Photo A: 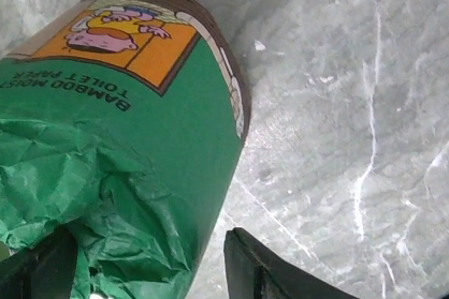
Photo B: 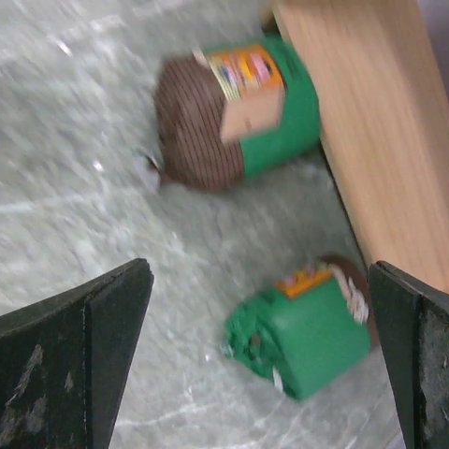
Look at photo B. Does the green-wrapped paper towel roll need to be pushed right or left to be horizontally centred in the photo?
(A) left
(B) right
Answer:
A
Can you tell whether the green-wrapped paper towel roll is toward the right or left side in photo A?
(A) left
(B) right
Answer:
A
